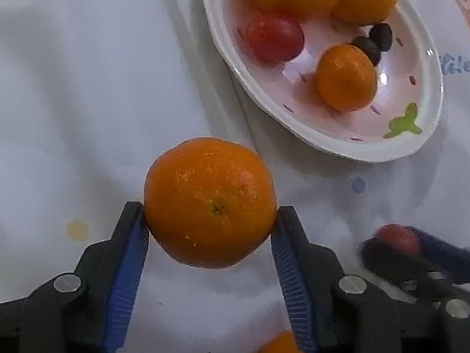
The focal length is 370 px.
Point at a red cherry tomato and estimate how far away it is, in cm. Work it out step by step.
Position in the image: (273, 36)
Endpoints: (263, 13), (287, 61)
Size in pixels = √((287 - 263)² + (61 - 13)²) = 54 px
Actual size ≈ 3.3 cm
Depth = focal length × actual size / size in pixels = 370 × 3.3 / 54 = 22.6 cm
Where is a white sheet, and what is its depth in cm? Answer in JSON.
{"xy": [52, 55], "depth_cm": 16.8}
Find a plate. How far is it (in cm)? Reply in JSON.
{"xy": [402, 114], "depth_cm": 24.0}
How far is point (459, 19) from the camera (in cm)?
29.7
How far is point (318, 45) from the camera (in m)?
0.257
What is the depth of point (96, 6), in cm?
19.2
